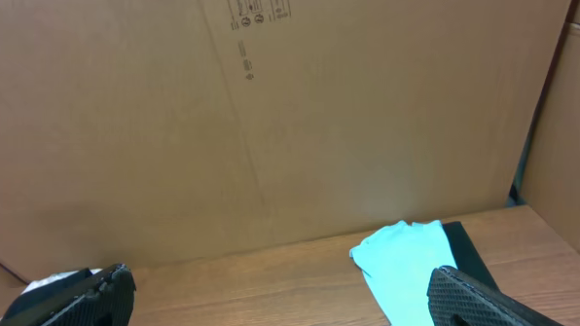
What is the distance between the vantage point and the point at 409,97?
673 millimetres

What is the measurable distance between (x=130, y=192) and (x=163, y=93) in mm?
299

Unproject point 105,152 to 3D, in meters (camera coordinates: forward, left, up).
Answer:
(0.703, 0.420, 0.024)

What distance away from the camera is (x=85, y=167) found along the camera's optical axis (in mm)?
725

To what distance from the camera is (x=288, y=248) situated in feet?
2.990

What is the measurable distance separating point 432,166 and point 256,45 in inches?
20.39

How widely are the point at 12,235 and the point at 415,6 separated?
114.3 centimetres

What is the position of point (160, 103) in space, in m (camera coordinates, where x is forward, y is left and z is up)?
(0.641, 0.267, 0.122)

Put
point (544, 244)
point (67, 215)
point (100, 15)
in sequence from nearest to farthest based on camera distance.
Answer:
point (100, 15) → point (544, 244) → point (67, 215)

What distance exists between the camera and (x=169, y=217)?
83.9 centimetres

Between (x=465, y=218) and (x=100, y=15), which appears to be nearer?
(x=100, y=15)

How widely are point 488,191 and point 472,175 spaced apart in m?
0.086

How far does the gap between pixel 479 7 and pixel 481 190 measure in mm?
484

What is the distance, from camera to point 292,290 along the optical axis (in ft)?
2.586

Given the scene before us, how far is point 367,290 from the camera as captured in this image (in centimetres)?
74.6

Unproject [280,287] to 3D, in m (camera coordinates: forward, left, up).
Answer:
(0.803, 0.024, -0.319)

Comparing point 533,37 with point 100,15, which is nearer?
point 100,15

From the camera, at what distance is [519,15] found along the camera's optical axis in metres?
0.581

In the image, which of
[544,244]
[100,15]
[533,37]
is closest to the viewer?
[100,15]

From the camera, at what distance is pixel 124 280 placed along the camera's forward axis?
0.088 m

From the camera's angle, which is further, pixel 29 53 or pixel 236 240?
pixel 236 240

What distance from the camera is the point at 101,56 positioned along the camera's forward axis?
57.5cm

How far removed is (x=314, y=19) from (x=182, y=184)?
19.11 inches
